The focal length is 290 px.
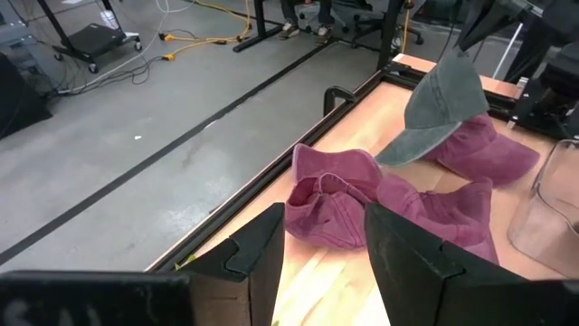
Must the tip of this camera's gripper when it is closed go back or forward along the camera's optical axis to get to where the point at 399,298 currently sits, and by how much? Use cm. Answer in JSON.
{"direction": "back", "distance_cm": 3.0}

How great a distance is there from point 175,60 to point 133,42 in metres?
0.592

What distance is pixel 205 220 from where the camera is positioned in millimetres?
472

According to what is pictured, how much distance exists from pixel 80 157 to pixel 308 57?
1982 mm

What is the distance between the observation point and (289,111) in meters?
2.127

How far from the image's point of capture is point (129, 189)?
1.659 metres

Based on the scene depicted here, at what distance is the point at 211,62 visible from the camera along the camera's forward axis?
2715 millimetres

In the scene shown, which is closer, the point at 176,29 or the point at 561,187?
the point at 561,187

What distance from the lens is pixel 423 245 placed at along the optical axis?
7.2 cm

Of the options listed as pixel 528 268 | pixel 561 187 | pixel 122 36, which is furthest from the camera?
pixel 122 36

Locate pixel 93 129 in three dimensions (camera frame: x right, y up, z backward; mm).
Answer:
(-1423, 263, -2078)

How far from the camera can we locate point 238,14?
3483 millimetres

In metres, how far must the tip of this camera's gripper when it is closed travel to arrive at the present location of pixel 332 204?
0.382

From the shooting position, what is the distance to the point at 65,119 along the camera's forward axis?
2173 millimetres

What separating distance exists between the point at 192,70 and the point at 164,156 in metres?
1.114

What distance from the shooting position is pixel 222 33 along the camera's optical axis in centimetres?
313.4

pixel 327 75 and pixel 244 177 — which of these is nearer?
pixel 244 177

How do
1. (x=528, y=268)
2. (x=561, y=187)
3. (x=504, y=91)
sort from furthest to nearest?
1. (x=504, y=91)
2. (x=561, y=187)
3. (x=528, y=268)

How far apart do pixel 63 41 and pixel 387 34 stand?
2.783 meters

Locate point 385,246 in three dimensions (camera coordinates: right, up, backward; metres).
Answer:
(0.028, -0.024, -0.087)

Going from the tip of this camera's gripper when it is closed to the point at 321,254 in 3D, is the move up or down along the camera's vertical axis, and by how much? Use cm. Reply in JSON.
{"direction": "down", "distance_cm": 11.5}

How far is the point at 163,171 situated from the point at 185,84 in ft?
3.305

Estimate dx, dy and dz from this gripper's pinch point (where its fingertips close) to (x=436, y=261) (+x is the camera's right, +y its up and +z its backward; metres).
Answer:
(0.022, -0.002, 0.045)

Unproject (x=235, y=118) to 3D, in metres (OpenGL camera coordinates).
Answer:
(-0.404, 0.340, -2.096)

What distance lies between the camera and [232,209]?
491 millimetres

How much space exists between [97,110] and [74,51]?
2.752 feet
